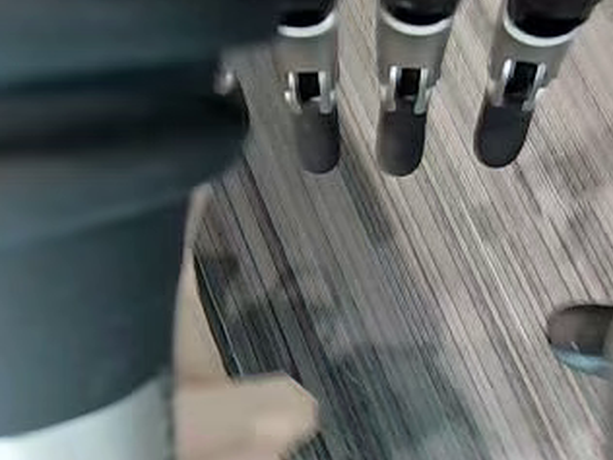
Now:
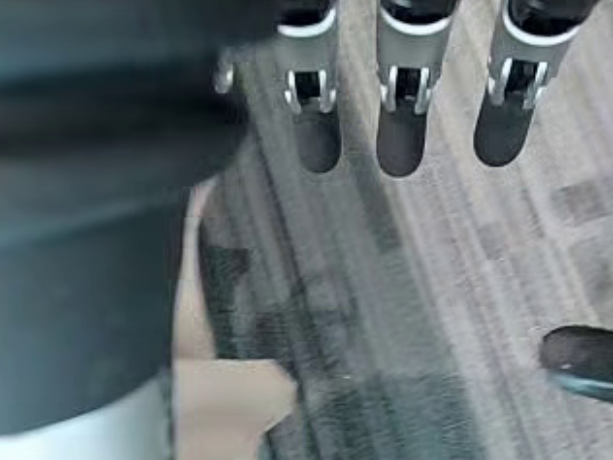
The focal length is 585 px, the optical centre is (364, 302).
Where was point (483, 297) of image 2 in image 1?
[484, 283]
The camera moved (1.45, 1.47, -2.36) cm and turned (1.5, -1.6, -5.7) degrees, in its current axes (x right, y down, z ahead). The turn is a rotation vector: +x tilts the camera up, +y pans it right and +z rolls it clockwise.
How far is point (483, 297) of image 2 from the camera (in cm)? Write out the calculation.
Same point in image 1: (484, 283)
Lens distortion: small
With the camera's turn undone = (484, 283) rotated by (-1.5, 1.6, 5.7) degrees = (502, 311)
Disparity in x = 502 - 483 = 19 px
Pixels from centre = 502 - 364 = 138 px
Depth = (focal length * move right - pixels from centre * move ahead) / disparity = (585 * 1.45 - 138 * (-2.36)) / 19 = (848.25 - (-325.68)) / 19 = 1173.93 / 19 = 61.8 cm
